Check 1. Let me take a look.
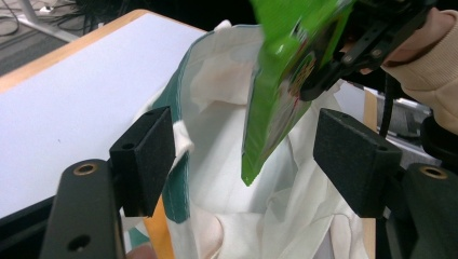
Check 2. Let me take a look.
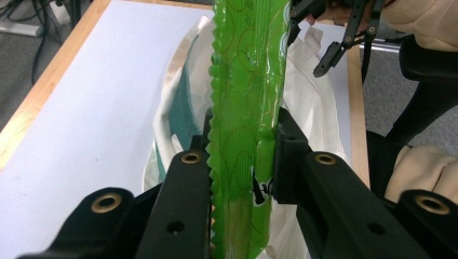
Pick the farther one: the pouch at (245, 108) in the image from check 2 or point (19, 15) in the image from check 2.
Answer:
point (19, 15) in the image from check 2
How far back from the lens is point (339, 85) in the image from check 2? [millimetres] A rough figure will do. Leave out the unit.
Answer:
405
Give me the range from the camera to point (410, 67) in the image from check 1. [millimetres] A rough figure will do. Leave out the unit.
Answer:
272
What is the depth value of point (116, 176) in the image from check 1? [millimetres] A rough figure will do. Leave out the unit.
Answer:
73
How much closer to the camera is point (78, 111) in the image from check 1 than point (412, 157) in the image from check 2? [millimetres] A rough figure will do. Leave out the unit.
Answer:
92
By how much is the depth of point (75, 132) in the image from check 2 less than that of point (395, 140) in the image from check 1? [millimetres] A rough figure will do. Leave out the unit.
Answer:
822
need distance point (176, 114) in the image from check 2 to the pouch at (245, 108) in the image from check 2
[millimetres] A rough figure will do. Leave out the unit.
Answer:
184
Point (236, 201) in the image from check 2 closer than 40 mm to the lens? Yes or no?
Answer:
no
